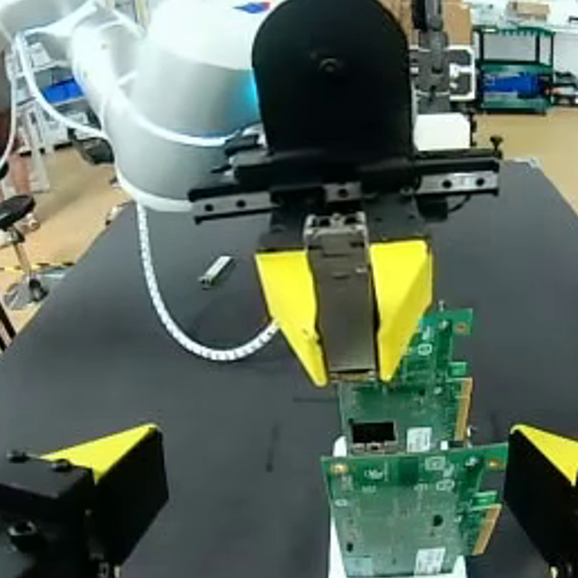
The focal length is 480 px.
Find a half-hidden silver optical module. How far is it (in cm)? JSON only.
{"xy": [342, 273], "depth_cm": 12.3}
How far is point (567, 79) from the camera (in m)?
3.721
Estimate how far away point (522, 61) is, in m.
3.663
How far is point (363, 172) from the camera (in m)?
0.196
